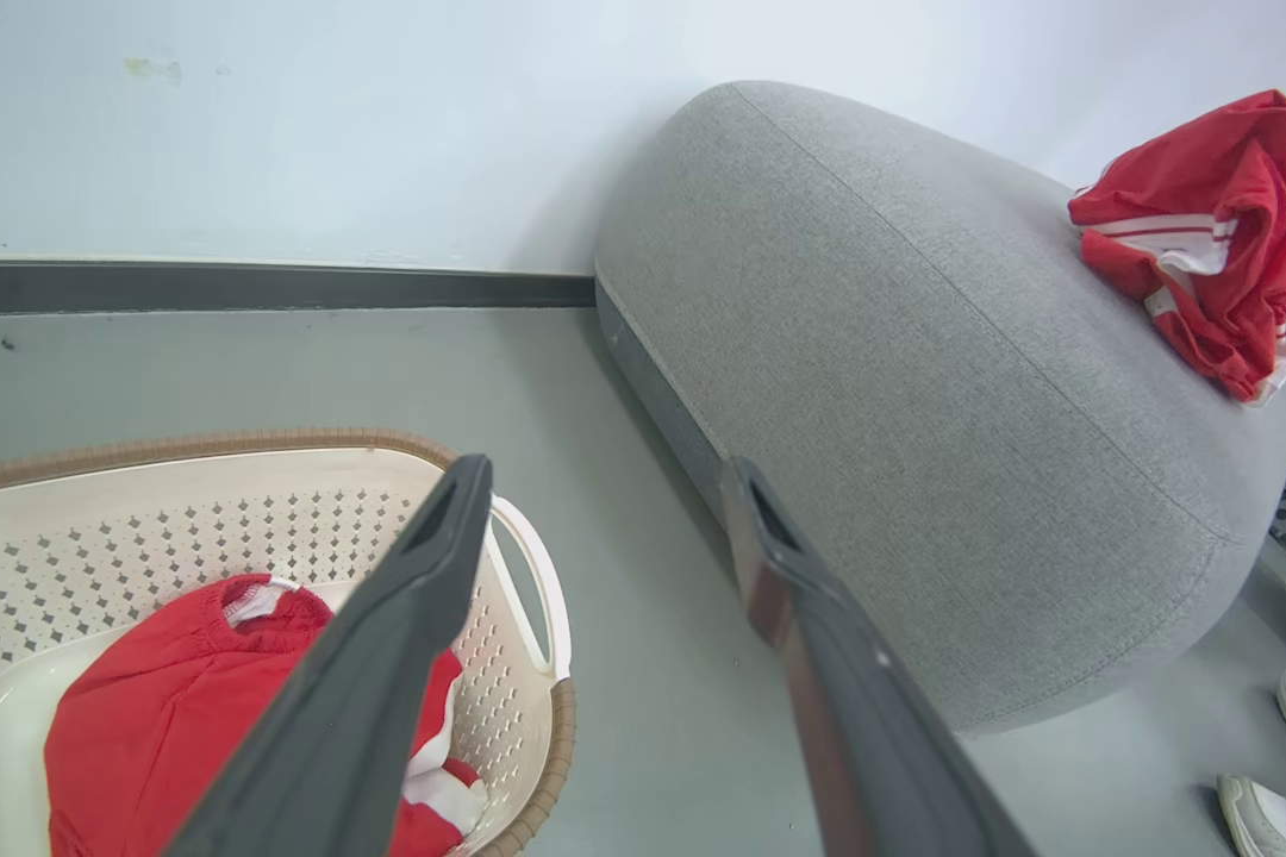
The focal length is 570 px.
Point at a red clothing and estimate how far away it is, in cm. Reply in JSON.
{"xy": [1204, 210], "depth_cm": 36.5}
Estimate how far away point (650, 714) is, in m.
0.447
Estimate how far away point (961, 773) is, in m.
0.063
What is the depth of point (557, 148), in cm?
53.6
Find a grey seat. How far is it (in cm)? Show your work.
Location: (871, 335)
Edges: (649, 146), (1207, 627)
Span in the image = √((1207 − 649)² + (627 − 146)²) = 737 px
True span ≈ 52.1 cm
Distance = focal length × true span ÷ span in the image = 570 × 52.1 ÷ 737 = 40.3 cm
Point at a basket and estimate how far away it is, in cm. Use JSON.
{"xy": [8, 561], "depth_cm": 25.7}
